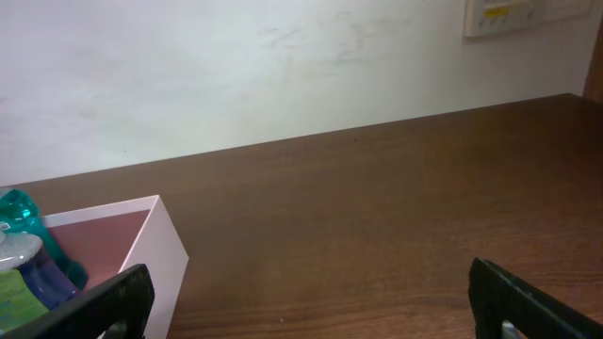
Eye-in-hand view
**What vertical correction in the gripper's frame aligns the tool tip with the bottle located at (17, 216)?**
It's 9.0cm down in the gripper's frame.

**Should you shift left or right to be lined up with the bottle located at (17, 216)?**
The answer is left.

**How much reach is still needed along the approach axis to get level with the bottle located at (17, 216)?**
16.9cm along the approach axis.

